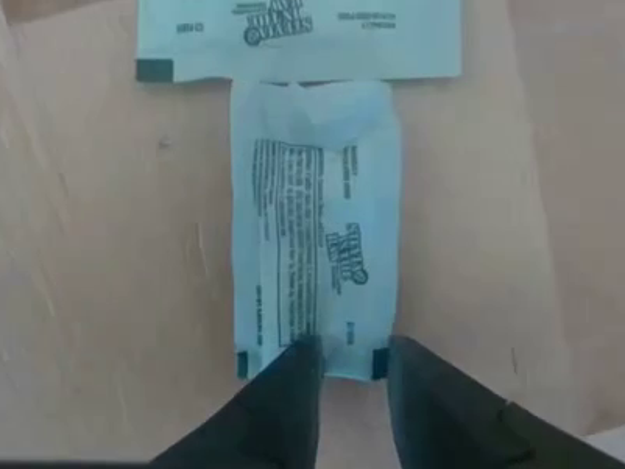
Operator: Tell me the width of the small white Stevia packet at x=317, y=167 in the real world. Roughly is fine. Spell it out.
Robot: three centimetres
Operator: Need to know how long the small white Stevia packet at x=317, y=167 is before moving on. Roughly is fine. Spell it out.
Robot: five centimetres
Operator: Can you tell how far the small white Stevia packet at x=317, y=167 is from the camera? Roughly is fine. Spell it out.
Robot: nine centimetres
